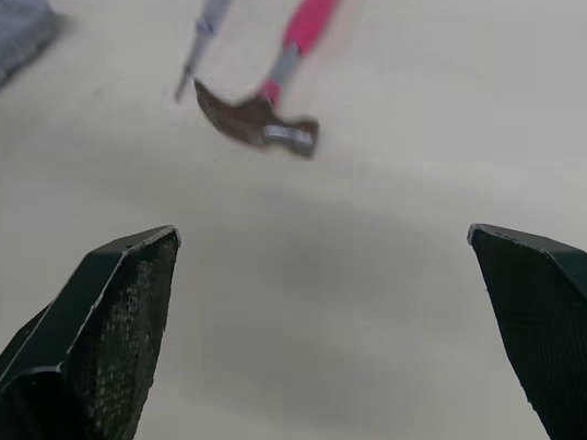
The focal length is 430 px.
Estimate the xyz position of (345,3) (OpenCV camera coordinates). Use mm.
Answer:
(35, -145, 284)

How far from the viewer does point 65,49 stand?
0.811ft

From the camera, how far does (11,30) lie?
0.24m

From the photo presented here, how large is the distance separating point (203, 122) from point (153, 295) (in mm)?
152

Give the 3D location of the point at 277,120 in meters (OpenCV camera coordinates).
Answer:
(-0.009, -0.051, 0.218)

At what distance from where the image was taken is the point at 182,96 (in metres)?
0.23

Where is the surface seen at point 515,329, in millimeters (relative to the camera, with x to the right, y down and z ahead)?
(43, 21, 84)

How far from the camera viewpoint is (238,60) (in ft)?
0.81

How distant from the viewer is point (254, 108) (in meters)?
0.22

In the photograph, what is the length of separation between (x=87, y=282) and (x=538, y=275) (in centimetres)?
7.6

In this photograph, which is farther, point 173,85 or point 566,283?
point 173,85

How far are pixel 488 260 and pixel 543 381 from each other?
0.03 metres

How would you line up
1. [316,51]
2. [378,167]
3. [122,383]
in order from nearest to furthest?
[122,383] → [378,167] → [316,51]

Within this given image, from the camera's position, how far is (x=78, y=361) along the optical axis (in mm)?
57

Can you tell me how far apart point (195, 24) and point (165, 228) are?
0.21 m

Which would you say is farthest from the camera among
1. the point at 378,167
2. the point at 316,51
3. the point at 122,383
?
the point at 316,51

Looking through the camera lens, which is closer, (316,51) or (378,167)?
(378,167)

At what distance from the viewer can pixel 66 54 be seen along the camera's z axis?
245 mm

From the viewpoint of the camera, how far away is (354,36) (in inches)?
10.38

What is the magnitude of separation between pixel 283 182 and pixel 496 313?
0.405 feet

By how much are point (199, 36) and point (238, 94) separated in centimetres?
5.8

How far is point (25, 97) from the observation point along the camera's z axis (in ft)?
0.73
